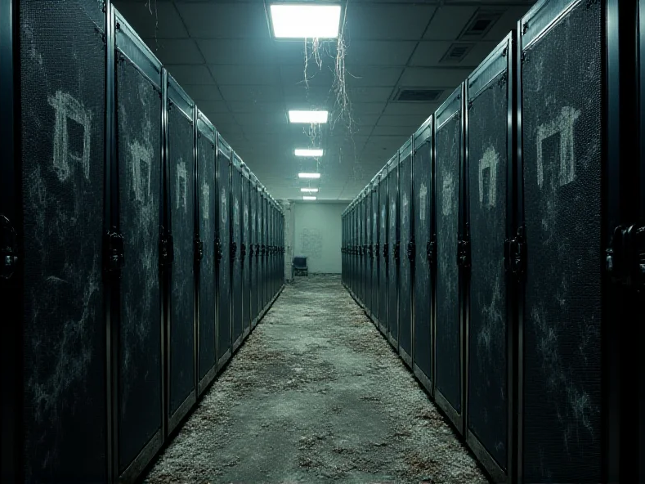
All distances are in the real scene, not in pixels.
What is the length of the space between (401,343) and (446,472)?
2.03m

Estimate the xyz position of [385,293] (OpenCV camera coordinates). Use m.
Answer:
(0.75, 0.61, 4.95)

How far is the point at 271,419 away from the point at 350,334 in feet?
8.94

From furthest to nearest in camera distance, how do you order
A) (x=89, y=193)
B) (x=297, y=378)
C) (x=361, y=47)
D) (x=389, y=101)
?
(x=389, y=101)
(x=361, y=47)
(x=297, y=378)
(x=89, y=193)

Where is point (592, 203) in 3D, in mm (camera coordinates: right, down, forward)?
(772, -109, 1188)

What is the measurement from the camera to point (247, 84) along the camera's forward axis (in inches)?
199

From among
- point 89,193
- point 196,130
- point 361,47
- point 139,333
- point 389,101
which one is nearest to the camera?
point 89,193

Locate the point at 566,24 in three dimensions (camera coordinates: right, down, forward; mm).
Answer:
(769, -683, 1307)

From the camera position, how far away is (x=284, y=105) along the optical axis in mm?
5812

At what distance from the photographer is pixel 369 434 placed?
2323 mm

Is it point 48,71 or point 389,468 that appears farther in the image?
point 389,468

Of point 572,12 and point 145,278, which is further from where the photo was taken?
point 145,278

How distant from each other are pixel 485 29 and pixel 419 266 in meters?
2.29

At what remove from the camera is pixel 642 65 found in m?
0.99

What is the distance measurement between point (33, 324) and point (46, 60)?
0.74 metres

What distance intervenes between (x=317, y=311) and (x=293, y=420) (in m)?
4.61

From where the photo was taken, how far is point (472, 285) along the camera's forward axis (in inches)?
83.8

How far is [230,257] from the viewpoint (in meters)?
3.93

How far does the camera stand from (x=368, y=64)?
4.50 meters

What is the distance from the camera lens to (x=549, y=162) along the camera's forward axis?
1424 mm

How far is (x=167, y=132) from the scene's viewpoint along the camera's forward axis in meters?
2.19

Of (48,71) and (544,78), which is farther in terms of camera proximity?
(544,78)

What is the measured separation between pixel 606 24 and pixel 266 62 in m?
3.84
